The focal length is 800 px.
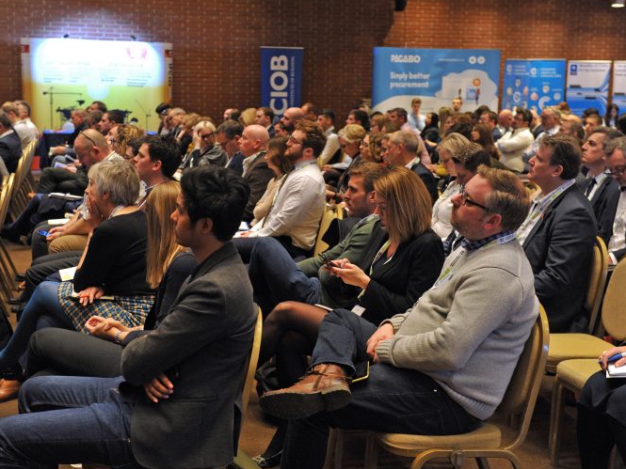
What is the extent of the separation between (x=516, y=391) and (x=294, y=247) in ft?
8.65

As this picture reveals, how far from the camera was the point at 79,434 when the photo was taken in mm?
2262

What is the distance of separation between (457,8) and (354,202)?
42.9ft

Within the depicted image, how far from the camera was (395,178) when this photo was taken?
3.36m

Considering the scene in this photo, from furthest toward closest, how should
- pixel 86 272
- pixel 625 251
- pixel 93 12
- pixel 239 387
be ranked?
pixel 93 12 > pixel 625 251 > pixel 86 272 > pixel 239 387

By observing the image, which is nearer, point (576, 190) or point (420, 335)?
point (420, 335)

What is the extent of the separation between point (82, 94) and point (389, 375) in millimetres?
12461

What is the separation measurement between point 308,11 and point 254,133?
947cm

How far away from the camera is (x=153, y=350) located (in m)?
2.19

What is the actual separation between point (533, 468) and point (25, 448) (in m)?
2.07

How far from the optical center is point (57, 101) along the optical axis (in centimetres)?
1398

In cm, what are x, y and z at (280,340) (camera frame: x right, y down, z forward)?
(-14, 45, 342)

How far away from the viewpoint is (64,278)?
3697 mm

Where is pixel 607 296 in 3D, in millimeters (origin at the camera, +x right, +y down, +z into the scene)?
(1271, 268, 3486)

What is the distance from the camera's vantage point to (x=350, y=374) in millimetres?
2632

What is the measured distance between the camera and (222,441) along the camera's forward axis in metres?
2.28

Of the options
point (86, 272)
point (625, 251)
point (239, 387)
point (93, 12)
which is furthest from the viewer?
point (93, 12)

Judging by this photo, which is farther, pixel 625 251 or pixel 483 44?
pixel 483 44

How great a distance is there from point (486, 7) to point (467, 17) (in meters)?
0.44

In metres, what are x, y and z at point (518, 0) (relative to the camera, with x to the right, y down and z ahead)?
(4.19, -4.78, 16.47)

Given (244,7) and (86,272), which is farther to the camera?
(244,7)

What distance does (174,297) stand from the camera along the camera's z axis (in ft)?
8.92

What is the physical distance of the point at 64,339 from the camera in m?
2.87
